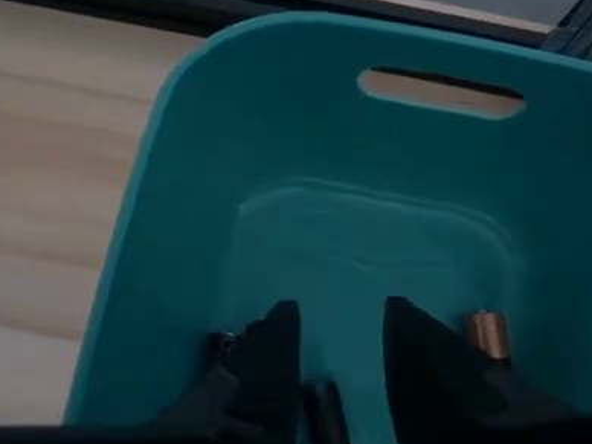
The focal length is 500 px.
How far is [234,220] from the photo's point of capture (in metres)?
0.184

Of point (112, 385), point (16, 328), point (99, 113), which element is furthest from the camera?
point (99, 113)

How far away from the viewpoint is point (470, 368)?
71mm

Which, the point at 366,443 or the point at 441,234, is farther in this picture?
the point at 441,234

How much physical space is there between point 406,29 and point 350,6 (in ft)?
0.278

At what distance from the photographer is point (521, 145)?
15.6 centimetres

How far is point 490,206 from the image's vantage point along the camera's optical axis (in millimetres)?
189

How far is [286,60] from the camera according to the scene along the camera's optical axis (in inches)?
5.23

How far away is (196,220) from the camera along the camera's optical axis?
151mm

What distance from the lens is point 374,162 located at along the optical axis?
0.591 ft

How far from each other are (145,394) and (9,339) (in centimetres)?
7.6

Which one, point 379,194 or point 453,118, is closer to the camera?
point 453,118

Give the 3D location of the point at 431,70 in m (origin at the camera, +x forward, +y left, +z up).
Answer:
(0.136, -0.036, 0.041)

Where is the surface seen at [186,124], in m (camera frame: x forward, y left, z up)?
(0.126, 0.028, 0.025)

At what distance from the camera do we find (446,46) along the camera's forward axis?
0.419 feet

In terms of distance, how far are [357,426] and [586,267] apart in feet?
0.305

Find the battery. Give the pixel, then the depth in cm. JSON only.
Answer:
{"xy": [324, 423], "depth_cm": 16.3}

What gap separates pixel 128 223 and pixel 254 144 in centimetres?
6.8
